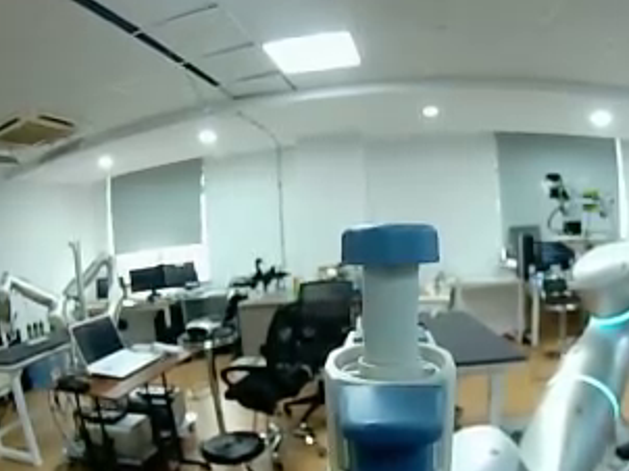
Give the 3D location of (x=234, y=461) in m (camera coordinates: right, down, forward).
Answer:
(-0.392, 0.986, 1.779)

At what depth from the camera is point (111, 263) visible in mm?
3261

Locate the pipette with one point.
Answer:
(388,432)

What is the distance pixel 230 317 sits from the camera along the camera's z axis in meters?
2.687

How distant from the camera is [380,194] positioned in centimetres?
514.5

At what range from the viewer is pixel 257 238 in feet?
18.272

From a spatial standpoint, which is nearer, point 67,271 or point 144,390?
point 144,390

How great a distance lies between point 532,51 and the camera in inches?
108.73

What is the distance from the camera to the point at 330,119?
4524 millimetres

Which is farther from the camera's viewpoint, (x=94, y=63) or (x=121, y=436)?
(x=94, y=63)

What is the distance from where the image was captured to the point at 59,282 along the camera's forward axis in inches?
200.76

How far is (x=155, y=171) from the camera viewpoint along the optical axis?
19.268 feet

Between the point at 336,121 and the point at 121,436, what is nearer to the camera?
the point at 121,436

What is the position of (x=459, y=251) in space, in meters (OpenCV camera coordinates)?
(1.682, 0.157, 4.990)

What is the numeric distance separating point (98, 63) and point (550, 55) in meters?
3.169

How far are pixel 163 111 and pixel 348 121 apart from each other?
191.1 centimetres

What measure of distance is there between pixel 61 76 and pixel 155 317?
10.753ft

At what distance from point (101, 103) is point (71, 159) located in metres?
1.362
